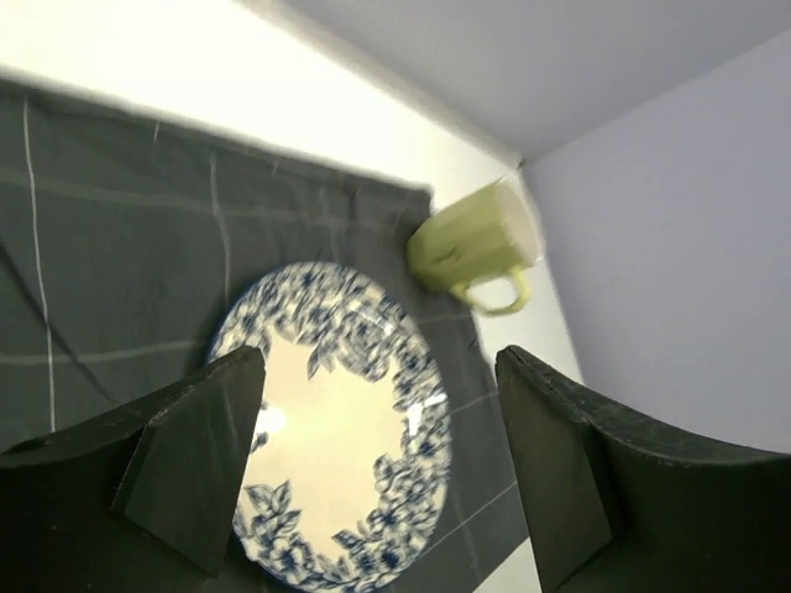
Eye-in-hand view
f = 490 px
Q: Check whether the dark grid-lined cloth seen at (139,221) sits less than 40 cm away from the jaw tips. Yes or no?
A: yes
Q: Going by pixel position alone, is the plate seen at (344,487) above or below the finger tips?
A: below
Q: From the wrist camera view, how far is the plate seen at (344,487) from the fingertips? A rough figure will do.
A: roughly 20 cm
